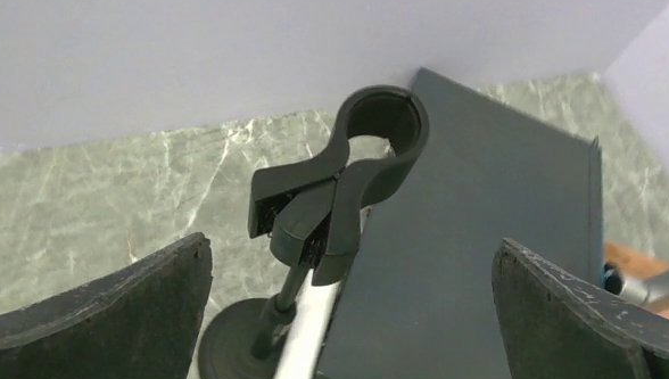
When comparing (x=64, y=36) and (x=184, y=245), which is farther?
(x=64, y=36)

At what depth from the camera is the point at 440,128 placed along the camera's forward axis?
24.73 inches

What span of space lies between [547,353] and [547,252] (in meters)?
0.508

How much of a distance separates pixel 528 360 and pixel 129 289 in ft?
0.293

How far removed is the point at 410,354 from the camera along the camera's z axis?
0.459 m

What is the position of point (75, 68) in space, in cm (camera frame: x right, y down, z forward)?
(-24.1, -11.3, 47.6)

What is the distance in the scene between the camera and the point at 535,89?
2.678ft

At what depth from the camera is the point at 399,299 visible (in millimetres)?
486

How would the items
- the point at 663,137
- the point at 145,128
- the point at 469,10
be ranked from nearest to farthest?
1. the point at 145,128
2. the point at 469,10
3. the point at 663,137

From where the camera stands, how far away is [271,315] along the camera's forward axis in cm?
35.9

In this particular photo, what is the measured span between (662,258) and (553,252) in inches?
10.26

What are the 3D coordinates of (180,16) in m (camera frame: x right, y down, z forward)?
(-0.144, -0.162, 0.471)

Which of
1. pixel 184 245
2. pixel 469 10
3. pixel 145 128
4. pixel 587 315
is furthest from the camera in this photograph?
pixel 469 10

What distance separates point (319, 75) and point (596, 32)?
0.491m

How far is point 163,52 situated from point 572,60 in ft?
2.226

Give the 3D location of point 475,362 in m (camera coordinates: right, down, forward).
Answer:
(0.137, 0.169, 0.469)

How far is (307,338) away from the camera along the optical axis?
0.450 m

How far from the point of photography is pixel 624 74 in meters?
0.864

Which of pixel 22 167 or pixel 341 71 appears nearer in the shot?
pixel 22 167

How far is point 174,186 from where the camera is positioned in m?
0.551

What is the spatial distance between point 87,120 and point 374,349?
378 mm

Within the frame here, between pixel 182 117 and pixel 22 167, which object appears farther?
pixel 182 117

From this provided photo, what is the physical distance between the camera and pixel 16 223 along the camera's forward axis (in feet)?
1.608
